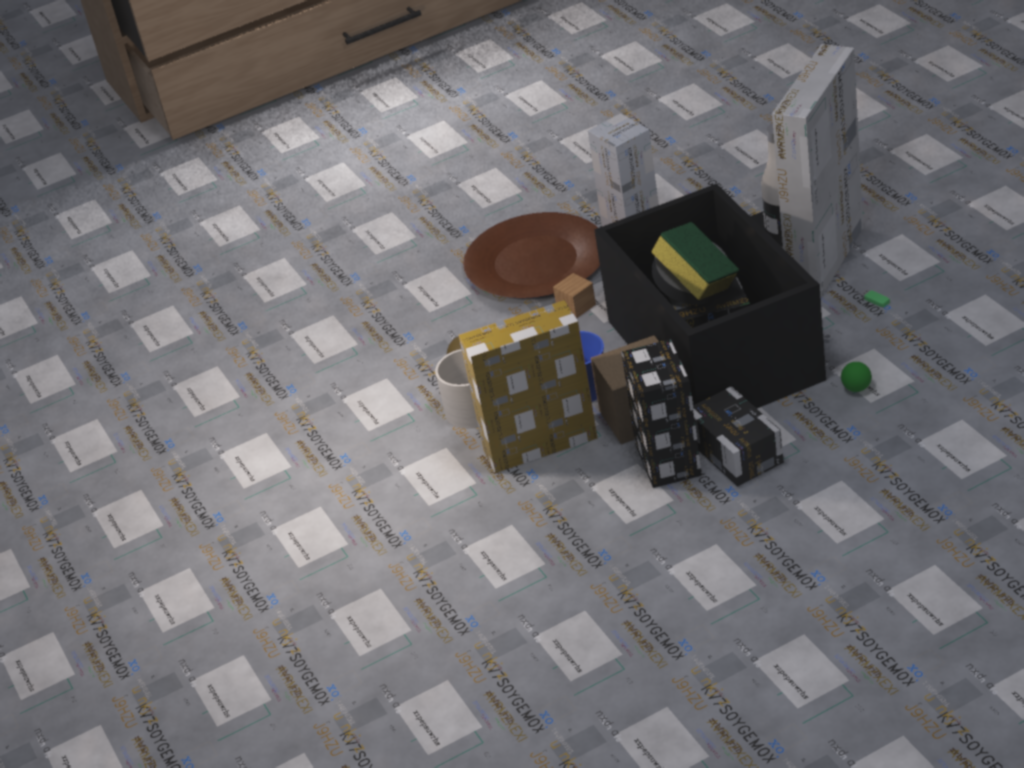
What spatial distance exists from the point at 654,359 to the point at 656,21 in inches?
47.94

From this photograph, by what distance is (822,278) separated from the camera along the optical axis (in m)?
2.94

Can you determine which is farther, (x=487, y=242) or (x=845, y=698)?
(x=487, y=242)

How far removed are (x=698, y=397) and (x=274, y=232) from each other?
0.92 m

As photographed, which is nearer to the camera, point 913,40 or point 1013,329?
point 1013,329

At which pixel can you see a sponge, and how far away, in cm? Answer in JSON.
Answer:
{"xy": [695, 261], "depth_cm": 278.2}

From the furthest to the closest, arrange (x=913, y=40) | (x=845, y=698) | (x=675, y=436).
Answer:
(x=913, y=40) → (x=675, y=436) → (x=845, y=698)

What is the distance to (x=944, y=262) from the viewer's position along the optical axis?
296.8 cm

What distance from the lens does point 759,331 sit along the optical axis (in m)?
2.70

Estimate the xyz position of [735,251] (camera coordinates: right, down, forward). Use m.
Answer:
(0.328, -0.194, 2.916)

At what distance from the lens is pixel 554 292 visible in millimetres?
3006

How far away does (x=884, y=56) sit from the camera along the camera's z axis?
344.5cm

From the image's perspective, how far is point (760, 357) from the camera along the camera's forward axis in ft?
8.94

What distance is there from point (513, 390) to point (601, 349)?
183 millimetres

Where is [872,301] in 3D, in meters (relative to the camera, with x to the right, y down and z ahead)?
(0.529, -0.121, 2.915)

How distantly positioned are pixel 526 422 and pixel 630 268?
0.882 ft

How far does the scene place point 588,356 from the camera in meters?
2.86

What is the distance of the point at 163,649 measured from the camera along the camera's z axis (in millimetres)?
2587

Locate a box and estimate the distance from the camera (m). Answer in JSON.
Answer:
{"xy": [820, 163], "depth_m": 2.833}
